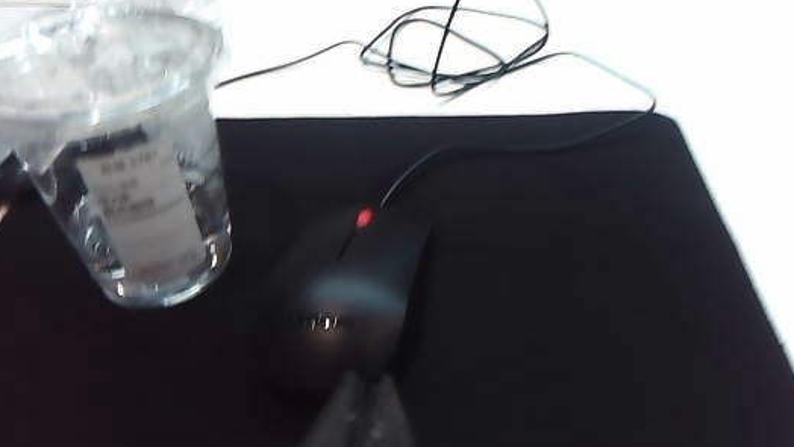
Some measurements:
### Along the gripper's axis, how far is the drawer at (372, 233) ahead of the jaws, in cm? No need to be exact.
no drawer visible

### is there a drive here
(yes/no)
no

